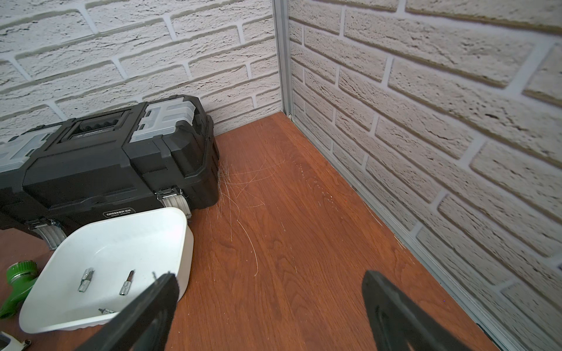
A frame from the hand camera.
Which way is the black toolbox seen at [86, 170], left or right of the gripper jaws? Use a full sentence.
The side of the gripper that the black toolbox seen at [86, 170] is on is the left.
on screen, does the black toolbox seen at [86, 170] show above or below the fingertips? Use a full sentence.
The black toolbox seen at [86, 170] appears above the fingertips in the picture.
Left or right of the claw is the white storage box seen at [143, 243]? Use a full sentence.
From the hand's current position, the white storage box seen at [143, 243] is to the left.
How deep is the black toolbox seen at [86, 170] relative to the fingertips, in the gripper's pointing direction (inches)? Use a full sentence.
Along the gripper's pointing direction, the black toolbox seen at [86, 170] lies ahead of the fingertips by 9.1 in.
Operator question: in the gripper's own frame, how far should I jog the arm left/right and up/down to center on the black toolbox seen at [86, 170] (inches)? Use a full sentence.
It's 12.3 in to the left and 2.2 in down in the gripper's frame.
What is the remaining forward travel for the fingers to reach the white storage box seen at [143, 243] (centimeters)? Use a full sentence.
Moving straight along its axis, the tool tip reaches the level of the white storage box seen at [143, 243] after 23.6 cm.
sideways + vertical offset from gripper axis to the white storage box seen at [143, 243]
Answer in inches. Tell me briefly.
Go 10.5 in to the left and 8.4 in down.
